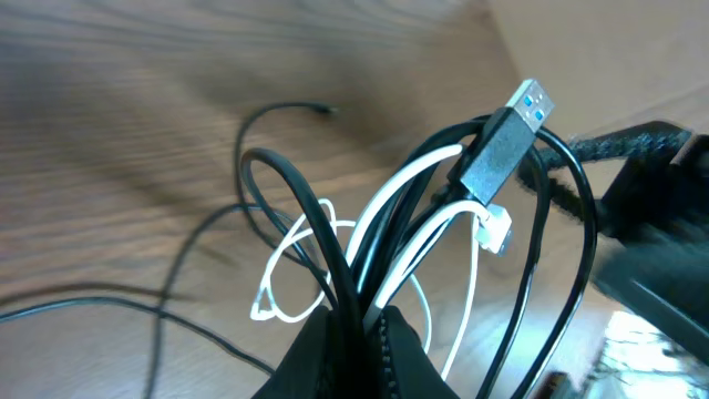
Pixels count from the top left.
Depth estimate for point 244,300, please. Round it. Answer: 0.32 m
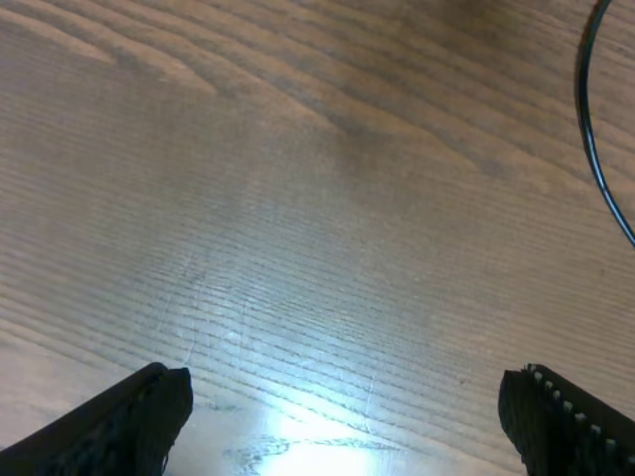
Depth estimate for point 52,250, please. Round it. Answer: 0.27 m
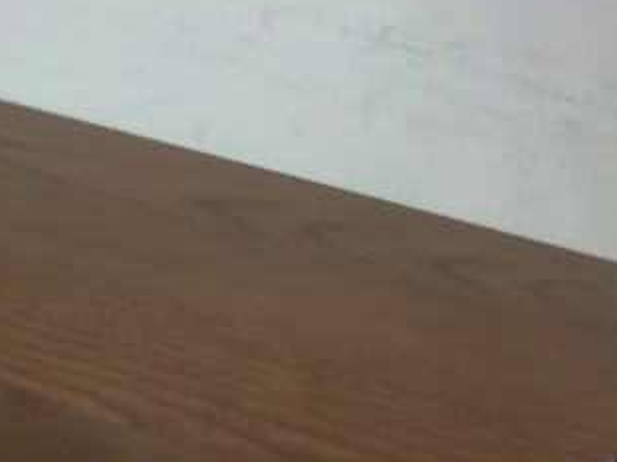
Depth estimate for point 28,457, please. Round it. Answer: 0.27 m
